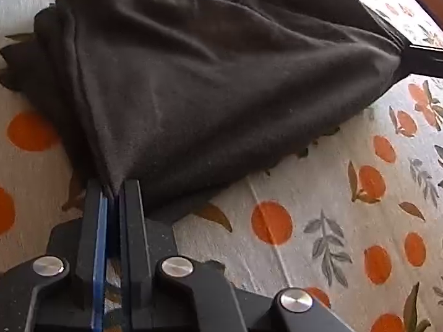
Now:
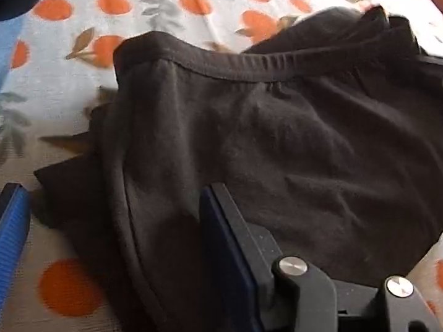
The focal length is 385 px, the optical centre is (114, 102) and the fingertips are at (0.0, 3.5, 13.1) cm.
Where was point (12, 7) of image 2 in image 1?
out of view
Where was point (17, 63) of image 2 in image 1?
out of view
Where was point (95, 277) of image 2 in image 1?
[50, 123]
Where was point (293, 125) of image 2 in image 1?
[214, 27]
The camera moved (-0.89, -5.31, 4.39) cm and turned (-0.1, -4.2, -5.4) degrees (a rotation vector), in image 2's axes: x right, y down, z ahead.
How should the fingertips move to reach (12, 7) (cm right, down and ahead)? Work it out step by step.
In image 1: out of view, so can't triangulate
Estimated depth: about 11.7 cm
Right of the camera: about -3.3 cm
Down from the camera: about -3.0 cm
Offset = (right, down, depth) - fingertips = (-3.3, -3.0, 11.7) - (0.0, 3.5, 13.1) = (-3.3, -6.5, -1.4) cm
Between the fingers? no
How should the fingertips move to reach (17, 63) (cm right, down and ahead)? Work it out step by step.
In image 1: out of view, so can't triangulate
Estimated depth: about 17.1 cm
Right of the camera = (x - centre x) * depth / focal length = (17 - 114) * 17.1 / 385 = -4.3 cm
Down from the camera = (y - centre y) * depth / focal length = (63 - 102) * 17.1 / 385 = -1.7 cm
Offset = (right, down, depth) - fingertips = (-4.3, -1.7, 17.1) - (0.0, 3.5, 13.1) = (-4.3, -5.2, 4.0) cm
Between the fingers? no
